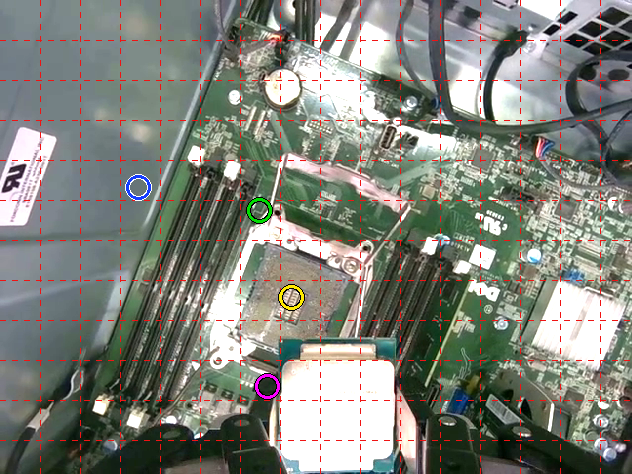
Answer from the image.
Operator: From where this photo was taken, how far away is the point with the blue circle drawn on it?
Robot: 7.7 inches.
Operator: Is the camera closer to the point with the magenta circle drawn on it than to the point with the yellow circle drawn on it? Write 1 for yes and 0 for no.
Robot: 1
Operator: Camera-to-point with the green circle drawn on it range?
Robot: 9.0 inches.
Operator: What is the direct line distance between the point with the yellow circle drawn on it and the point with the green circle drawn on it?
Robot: 2.1 inches.
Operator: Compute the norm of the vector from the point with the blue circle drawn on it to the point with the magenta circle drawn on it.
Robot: 4.8 inches.
